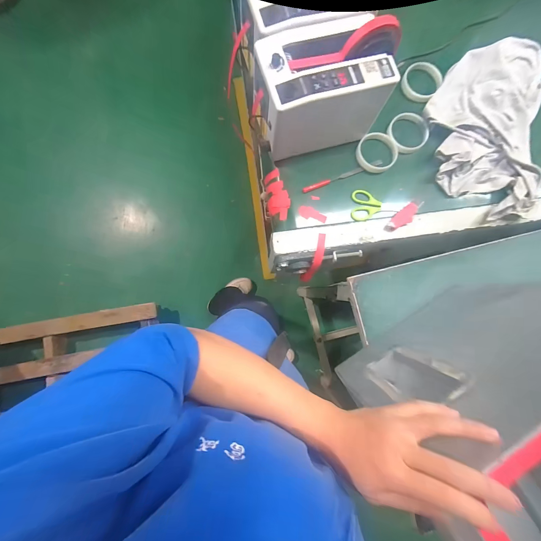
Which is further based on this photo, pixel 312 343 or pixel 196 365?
pixel 312 343

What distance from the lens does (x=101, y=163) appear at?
62.30 inches

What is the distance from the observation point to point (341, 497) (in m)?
0.214

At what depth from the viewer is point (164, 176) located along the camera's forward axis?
1573 millimetres

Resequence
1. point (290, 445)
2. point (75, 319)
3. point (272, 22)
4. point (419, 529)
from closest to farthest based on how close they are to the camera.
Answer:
1. point (290, 445)
2. point (419, 529)
3. point (272, 22)
4. point (75, 319)

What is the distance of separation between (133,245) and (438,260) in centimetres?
140.6

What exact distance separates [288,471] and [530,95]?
827 mm

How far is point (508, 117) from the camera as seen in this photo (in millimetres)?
531

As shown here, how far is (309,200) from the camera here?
1.728ft

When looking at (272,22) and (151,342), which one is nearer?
(151,342)

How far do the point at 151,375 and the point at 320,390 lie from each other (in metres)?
1.095

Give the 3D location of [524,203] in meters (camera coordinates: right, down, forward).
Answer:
(0.518, -0.136, 0.516)

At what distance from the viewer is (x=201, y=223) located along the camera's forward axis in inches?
65.36

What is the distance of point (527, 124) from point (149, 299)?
1.613 metres

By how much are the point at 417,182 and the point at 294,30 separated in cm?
35.7

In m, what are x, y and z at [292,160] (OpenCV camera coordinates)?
(0.045, -0.226, 0.523)

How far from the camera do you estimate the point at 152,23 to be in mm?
1277

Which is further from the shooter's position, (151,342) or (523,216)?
(523,216)

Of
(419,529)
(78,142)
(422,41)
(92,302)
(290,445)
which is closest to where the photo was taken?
(290,445)

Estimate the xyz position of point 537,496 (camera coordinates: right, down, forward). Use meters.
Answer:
(0.502, 0.425, 0.479)

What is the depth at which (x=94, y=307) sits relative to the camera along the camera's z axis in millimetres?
1343

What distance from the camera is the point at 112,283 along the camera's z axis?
138.7 centimetres

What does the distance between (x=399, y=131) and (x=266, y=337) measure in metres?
0.508
